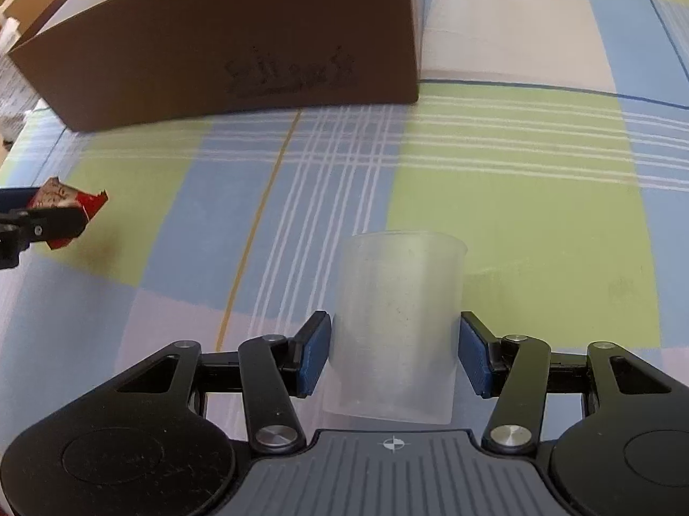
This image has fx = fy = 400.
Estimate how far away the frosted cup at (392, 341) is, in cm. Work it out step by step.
Physical size ≈ 6.2 cm
Edges: (386, 420), (402, 231)
Size in pixels = √((402 - 386)² + (420 - 231)²) = 190 px
Depth = focal length · physical size / size in pixels = 400 · 6.2 / 190 = 13.1 cm
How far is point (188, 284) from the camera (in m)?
0.206
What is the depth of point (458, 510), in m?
0.042
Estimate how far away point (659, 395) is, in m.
0.060
